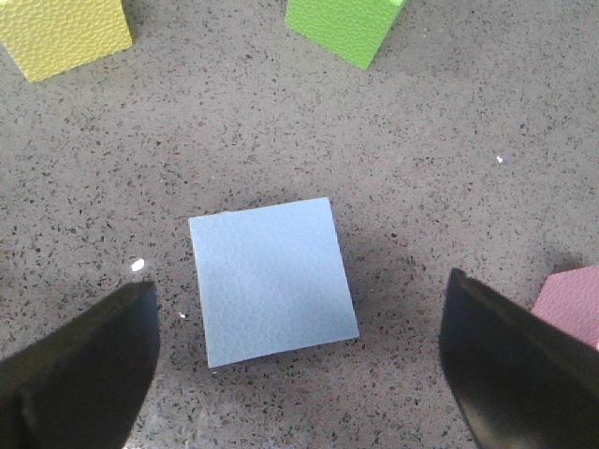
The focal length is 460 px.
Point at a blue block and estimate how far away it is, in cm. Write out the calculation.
Pixel: (272, 282)
Endpoints: (199, 293), (343, 264)
Size in the image = √((343 - 199)² + (293 - 264)²) = 147 px
Real size ≈ 5.9 cm
Depth = focal length · real size / size in the image = 460 · 5.9 / 147 = 18.5 cm
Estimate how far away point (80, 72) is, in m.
0.261
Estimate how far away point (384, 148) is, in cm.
27.9
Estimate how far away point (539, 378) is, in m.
0.074
